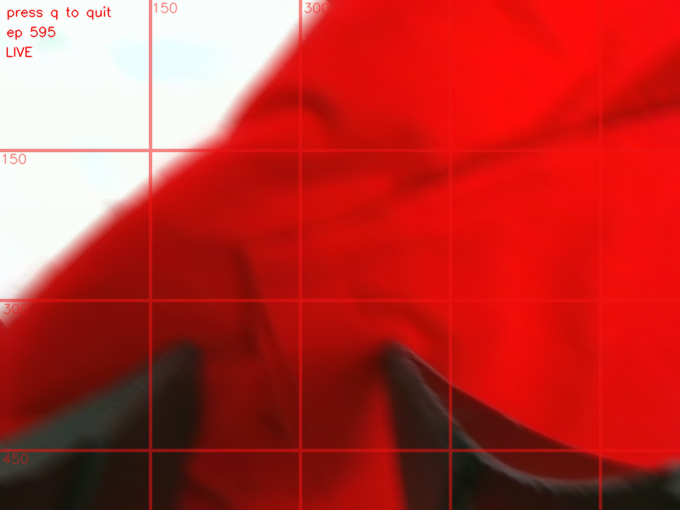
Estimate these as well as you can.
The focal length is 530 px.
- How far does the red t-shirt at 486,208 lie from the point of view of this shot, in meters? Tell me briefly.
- Somewhere near 0.157 m.
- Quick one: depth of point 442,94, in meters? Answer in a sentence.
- I'd estimate 0.146 m.
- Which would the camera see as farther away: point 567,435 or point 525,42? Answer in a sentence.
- Point 567,435 is the farther one.
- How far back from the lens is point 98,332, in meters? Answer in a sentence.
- I'd say 0.133 m.
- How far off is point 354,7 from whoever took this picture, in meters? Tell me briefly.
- Maybe 0.139 m.
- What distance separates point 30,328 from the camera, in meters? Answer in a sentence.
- It's 0.128 m away.
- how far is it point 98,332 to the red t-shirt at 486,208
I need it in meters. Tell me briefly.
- About 0.113 m, straight-line.
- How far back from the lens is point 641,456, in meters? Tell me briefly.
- 0.194 m, roughly.
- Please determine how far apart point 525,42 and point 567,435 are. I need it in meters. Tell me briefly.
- About 0.129 m.
